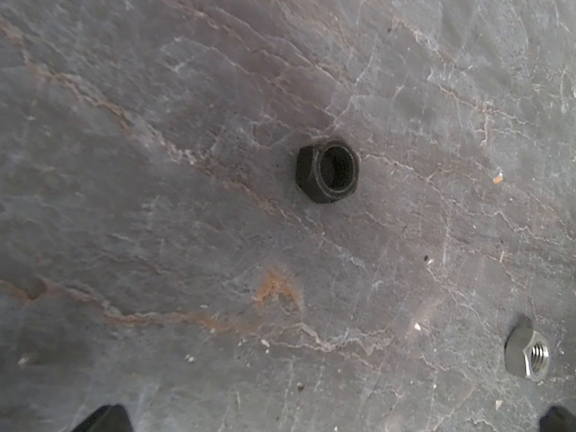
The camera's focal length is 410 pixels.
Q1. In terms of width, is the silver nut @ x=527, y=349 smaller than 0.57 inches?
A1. No.

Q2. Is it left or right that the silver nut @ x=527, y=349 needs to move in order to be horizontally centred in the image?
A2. left

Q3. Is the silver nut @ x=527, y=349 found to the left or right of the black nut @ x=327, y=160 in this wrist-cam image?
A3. right

